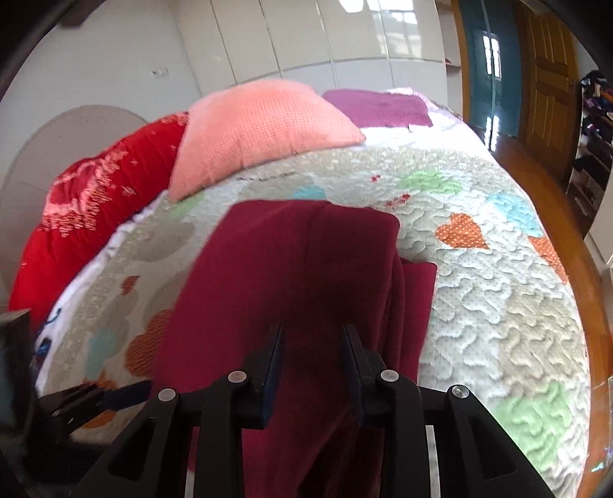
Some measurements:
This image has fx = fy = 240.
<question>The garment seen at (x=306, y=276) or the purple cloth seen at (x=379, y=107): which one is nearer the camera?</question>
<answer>The garment.</answer>
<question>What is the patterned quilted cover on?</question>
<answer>On the bed.</answer>
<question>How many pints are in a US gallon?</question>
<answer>There are 8 pints in a US gallon.</answer>
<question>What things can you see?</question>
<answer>I can see a bed with a quilted cover, some pillows, a dark red piece of fabric, a door, shelves and a black gripper.</answer>
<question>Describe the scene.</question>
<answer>This is a bedroom seen from behind a black two-fingered gripper, which is at a piece of maroon fabric. Behind the fabric is a bed with a pale, colorfully patterned quilt and several pillows. Pale panels line the back wall, and a brown door and shelves are off to the right.</answer>
